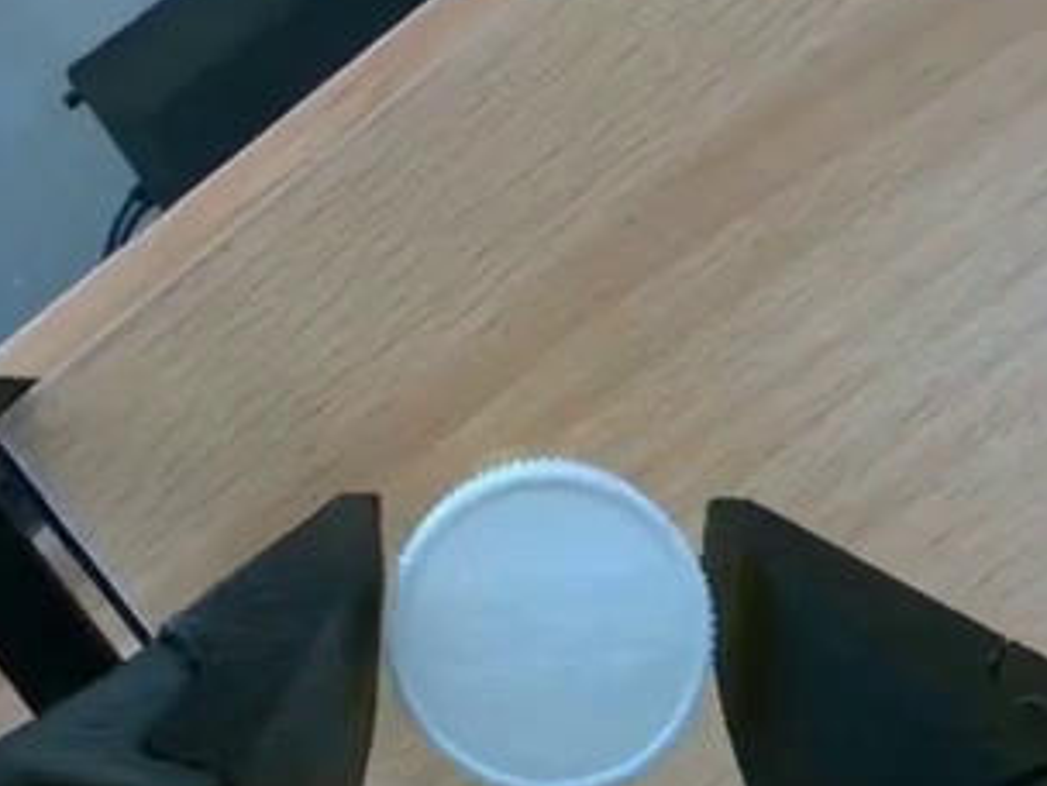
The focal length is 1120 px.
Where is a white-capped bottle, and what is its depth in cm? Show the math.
Pixel: (552, 622)
Edge pixels: (450, 756), (649, 500)
Span in pixels = √((649 - 450)² + (756 - 500)²) = 324 px
Physical span ≈ 2.7 cm
Distance from the camera = focal length · physical span / span in pixels = 1120 · 2.7 / 324 = 9.3 cm
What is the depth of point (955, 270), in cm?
14.7
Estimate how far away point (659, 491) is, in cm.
14.8
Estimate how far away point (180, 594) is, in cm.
15.1
